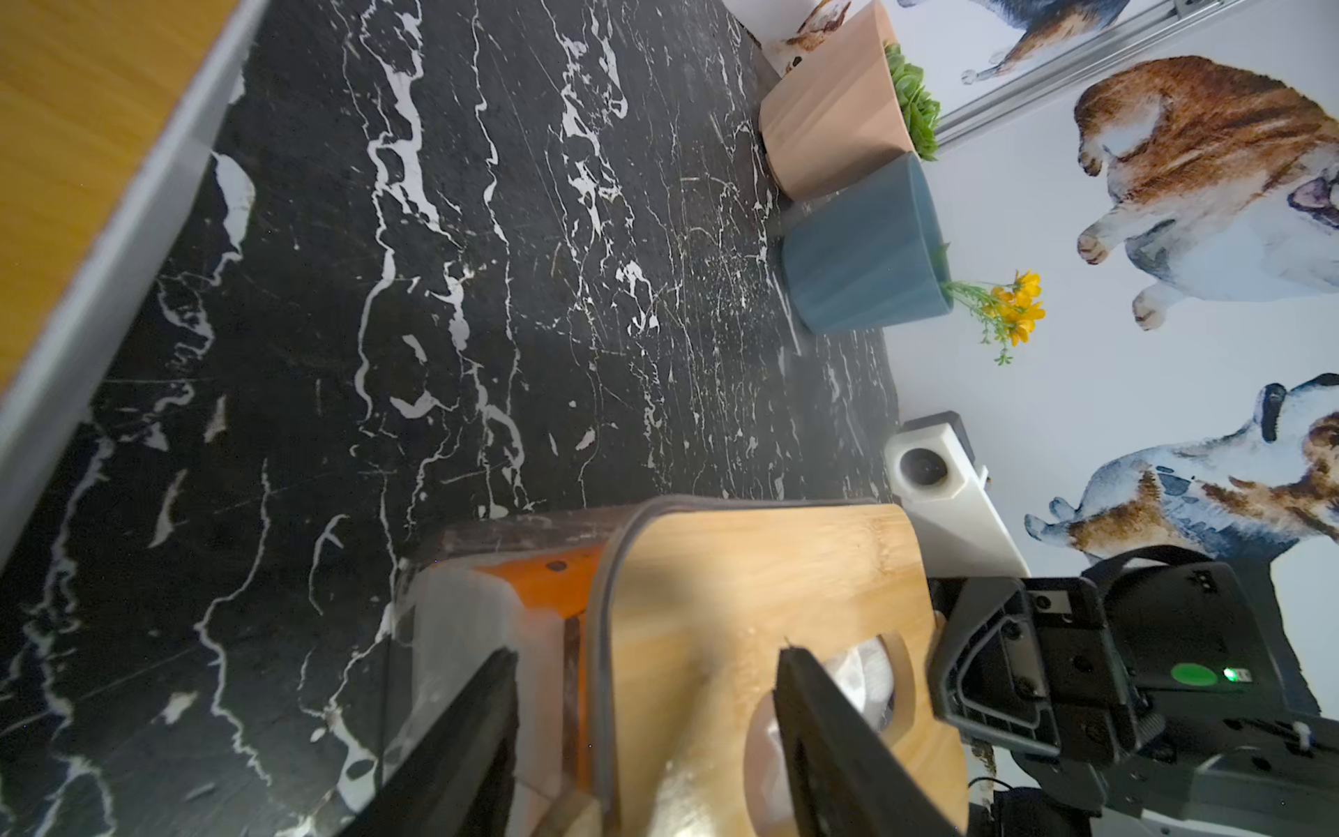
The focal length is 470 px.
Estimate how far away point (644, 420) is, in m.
0.263
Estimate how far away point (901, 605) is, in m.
0.176
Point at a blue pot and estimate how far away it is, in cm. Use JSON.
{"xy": [862, 254], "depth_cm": 39.2}
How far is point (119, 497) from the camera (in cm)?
11.3
